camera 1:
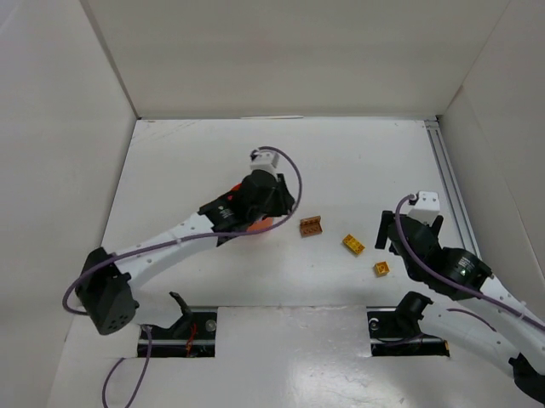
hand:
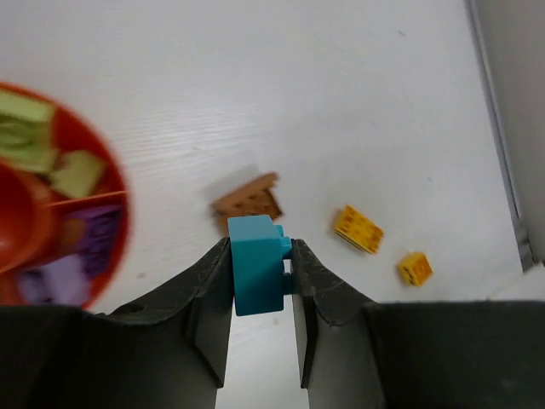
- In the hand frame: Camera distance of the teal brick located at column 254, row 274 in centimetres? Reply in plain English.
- That's 12.6 centimeters.
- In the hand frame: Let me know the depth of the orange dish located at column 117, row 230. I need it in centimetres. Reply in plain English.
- 22.4 centimeters.
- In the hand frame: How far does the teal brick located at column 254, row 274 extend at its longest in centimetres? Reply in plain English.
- Roughly 4.2 centimeters at its longest.
